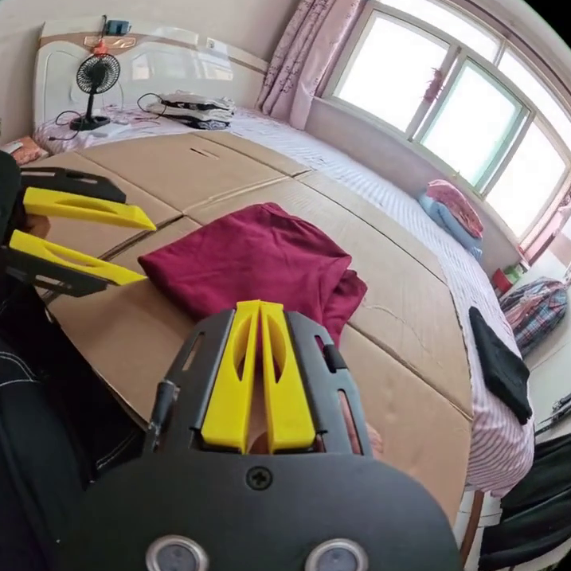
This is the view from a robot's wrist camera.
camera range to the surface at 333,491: 4 centimetres
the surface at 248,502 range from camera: 3 centimetres
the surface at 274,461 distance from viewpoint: 4 centimetres
